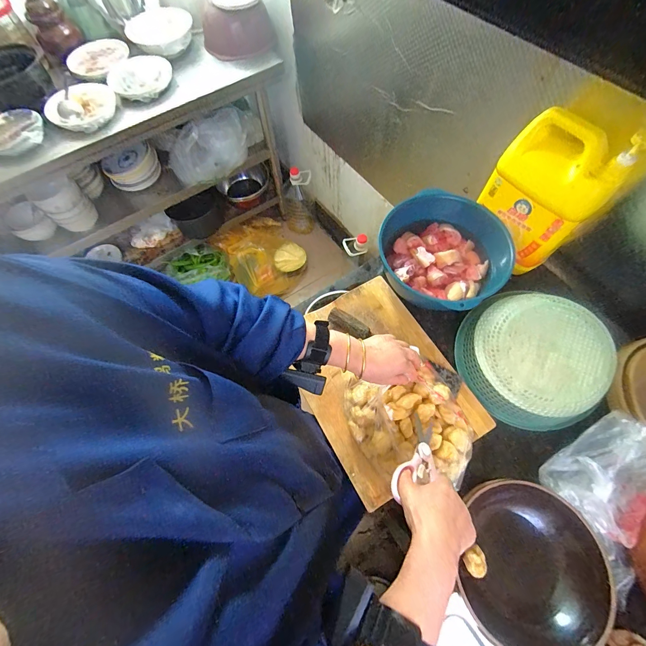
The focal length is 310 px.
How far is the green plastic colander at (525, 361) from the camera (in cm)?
57.7
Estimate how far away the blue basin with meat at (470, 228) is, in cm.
65.8
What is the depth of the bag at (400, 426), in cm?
53.3
